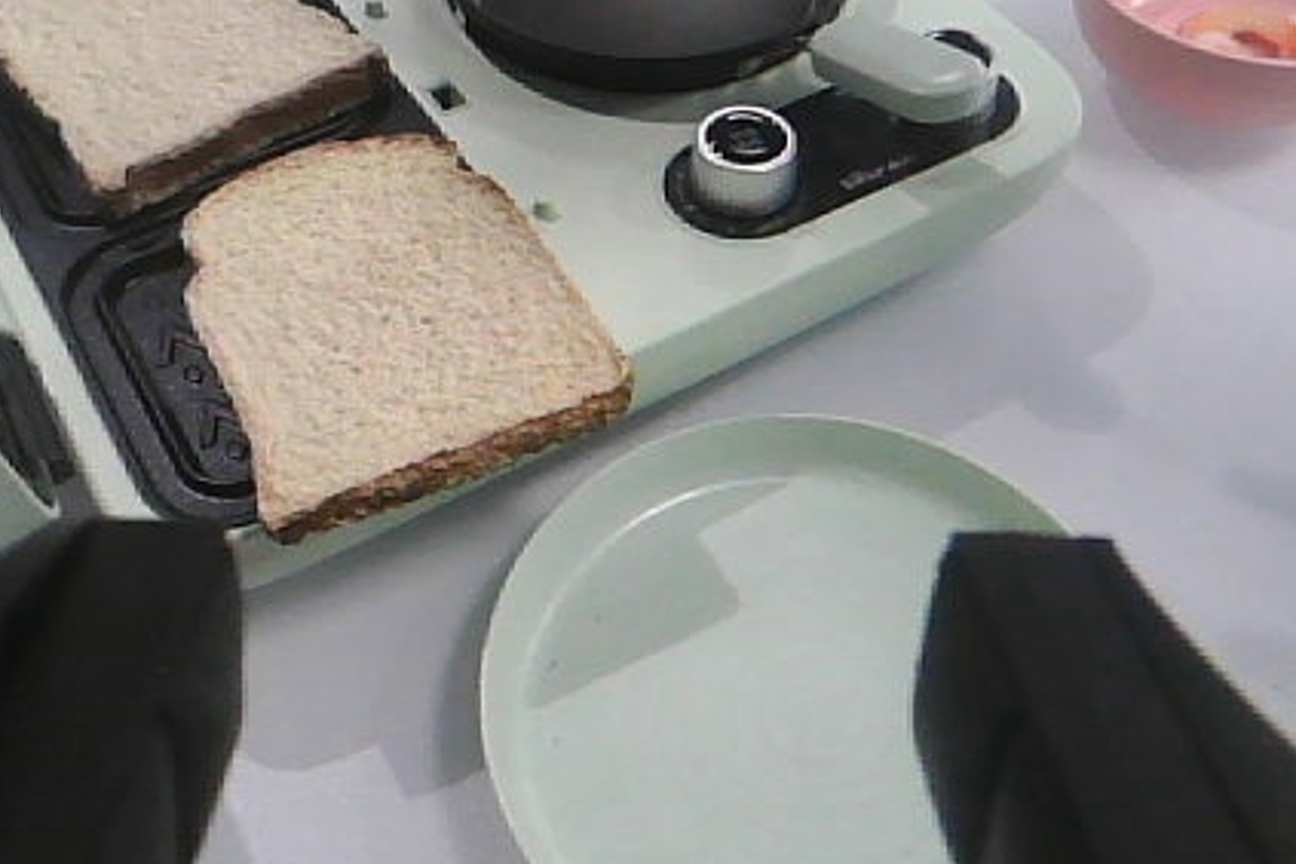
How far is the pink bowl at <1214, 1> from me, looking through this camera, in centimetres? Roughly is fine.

63

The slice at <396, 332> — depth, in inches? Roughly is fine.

17

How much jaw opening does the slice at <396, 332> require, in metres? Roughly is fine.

0.10

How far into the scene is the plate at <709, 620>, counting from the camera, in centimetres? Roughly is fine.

44

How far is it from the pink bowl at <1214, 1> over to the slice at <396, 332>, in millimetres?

393

